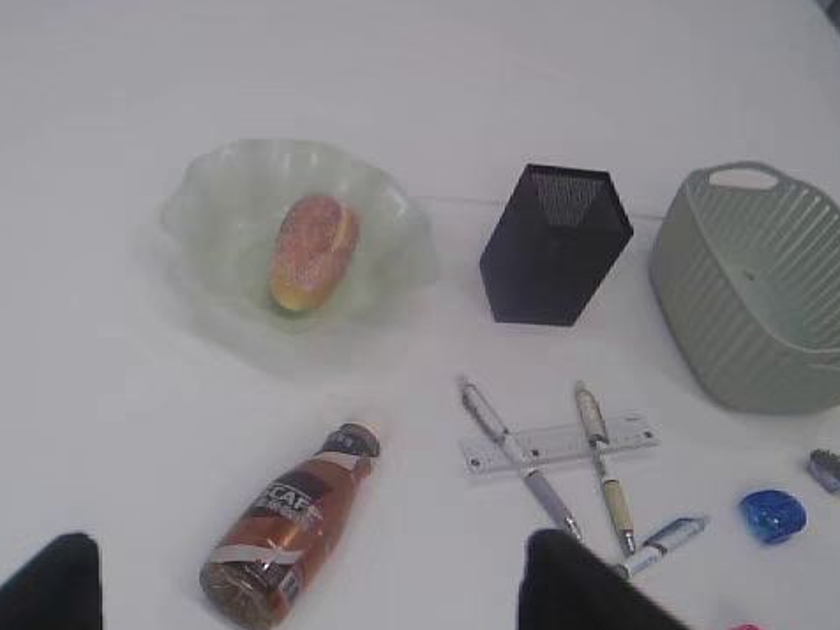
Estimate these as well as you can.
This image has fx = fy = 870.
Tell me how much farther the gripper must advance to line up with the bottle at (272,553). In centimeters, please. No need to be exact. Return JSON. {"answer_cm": 32}
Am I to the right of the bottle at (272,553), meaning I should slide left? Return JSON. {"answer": true}
